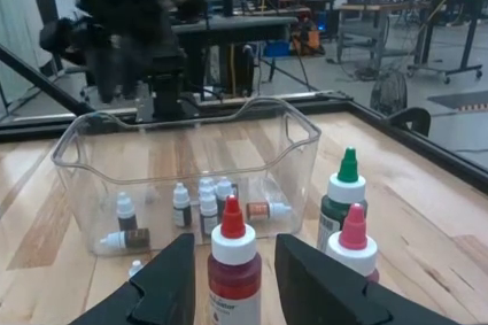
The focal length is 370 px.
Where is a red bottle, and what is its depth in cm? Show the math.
Position in the image: (235, 262)
Edges: (209, 278), (260, 278)
Span in the image = 260 - 209 = 51 px
Physical span ≈ 3.2 cm
Distance from the camera = focal length · physical span / span in the image = 370 · 3.2 / 51 = 23.2 cm
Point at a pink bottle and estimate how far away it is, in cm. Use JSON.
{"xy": [353, 246], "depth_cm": 20.7}
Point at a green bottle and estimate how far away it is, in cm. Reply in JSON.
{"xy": [345, 191], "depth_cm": 27.6}
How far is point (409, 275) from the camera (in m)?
0.32
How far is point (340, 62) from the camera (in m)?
3.63
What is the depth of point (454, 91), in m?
3.27
